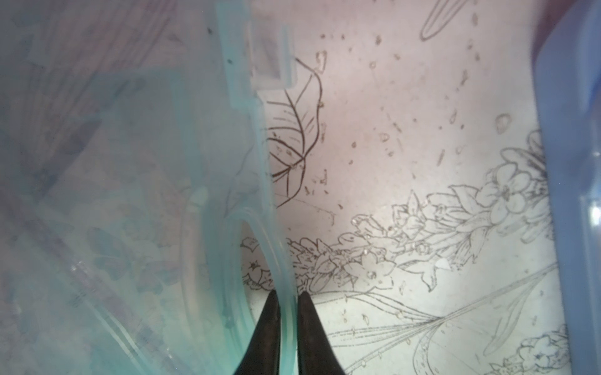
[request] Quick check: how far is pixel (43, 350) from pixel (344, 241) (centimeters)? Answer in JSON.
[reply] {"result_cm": 17.5}
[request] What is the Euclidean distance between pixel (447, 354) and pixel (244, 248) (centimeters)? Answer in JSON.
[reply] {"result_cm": 11.4}
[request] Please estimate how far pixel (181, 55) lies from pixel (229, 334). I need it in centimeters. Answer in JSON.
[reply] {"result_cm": 12.1}
